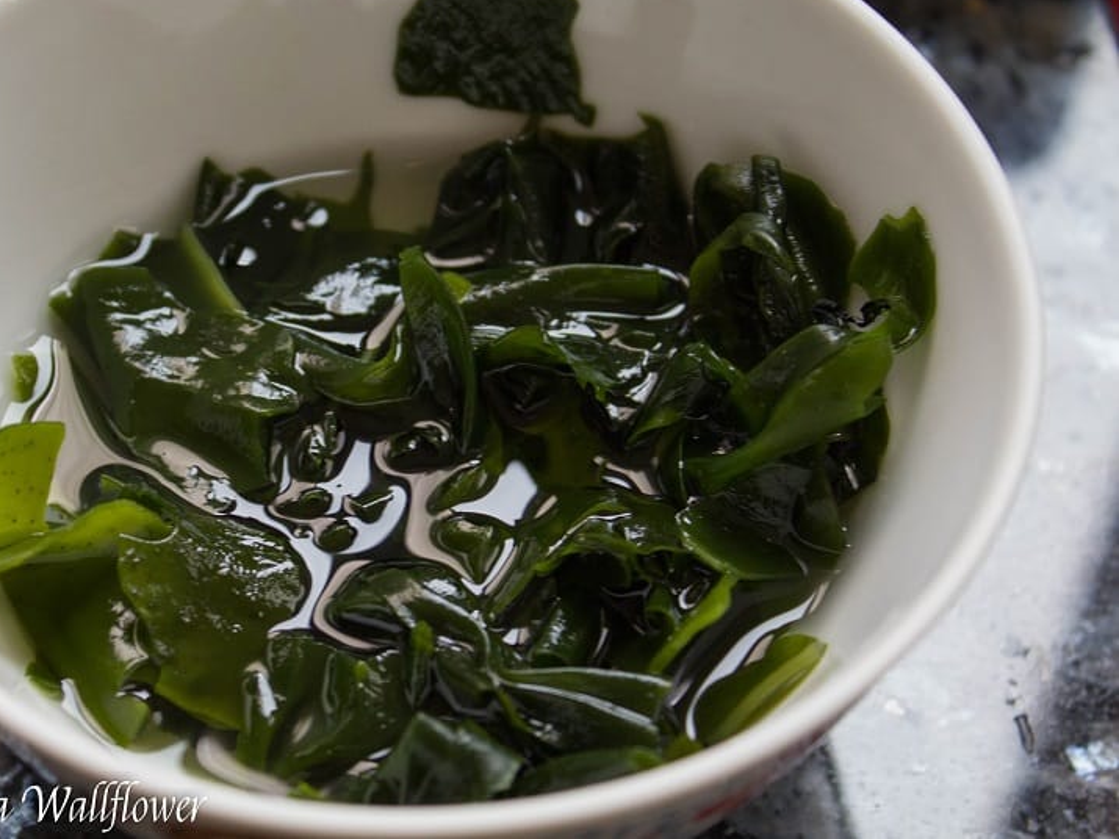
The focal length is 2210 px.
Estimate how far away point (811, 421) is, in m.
0.207
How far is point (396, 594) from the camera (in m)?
0.207
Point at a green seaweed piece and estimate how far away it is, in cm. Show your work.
Location: (210, 608)
Edge pixels: (201, 719), (218, 517)
Apparent size = √((218 − 201)² + (719 − 517)²) = 203 px
Physical size ≈ 1.9 cm
Depth = focal length × physical size / apparent size = 2210 × 1.9 / 203 = 20.7 cm
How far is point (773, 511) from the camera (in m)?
0.213
